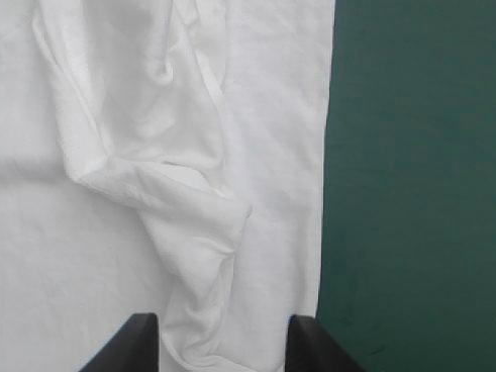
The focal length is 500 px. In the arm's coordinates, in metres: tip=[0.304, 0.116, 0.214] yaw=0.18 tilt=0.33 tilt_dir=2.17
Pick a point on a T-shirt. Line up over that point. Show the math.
T-shirt: pixel (108, 161)
Spot straight below the gripper: (252, 268)
Error right in the image ≈ -0.073 m
Error up in the image ≈ 0.052 m
Image right, in the arm's axes = (cos(yaw), sin(yaw)) = (cos(0.18), sin(0.18)) = (0.984, 0.179)
Image up, in the arm's axes = (-sin(yaw), cos(yaw)) = (-0.179, 0.984)
Move = error right × image right + error up × image up = -0.073 × (0.984, 0.179) + 0.052 × (-0.179, 0.984) = (-0.081, 0.038) m
New position = tip + move = (0.304, 0.116) + (-0.081, 0.038) = (0.223, 0.154) m
Length of the move = √((-0.081)² + 0.038²) = 0.089 m
Lined up before moving (within 0.02 m)? 0.089 ≥ 0.02, so no
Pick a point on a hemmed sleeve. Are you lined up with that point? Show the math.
Hemmed sleeve: pixel (137, 66)
Spot straight below the gripper: (252, 268)
Error right in the image ≈ -0.056 m
Error up in the image ≈ 0.096 m
Image right, in the arm's axes = (cos(yaw), sin(yaw)) = (cos(0.18), sin(0.18)) = (0.984, 0.179)
Image up, in the arm's axes = (-sin(yaw), cos(yaw)) = (-0.179, 0.984)
Move = error right × image right + error up × image up = -0.056 × (0.984, 0.179) + 0.096 × (-0.179, 0.984) = (-0.072, 0.084) m
New position = tip + move = (0.304, 0.116) + (-0.072, 0.084) = (0.232, 0.200) m
Length of the move = √((-0.072)² + 0.084²) = 0.111 m
Lined up (within 0.02 m)? 0.111 ≥ 0.02, so no
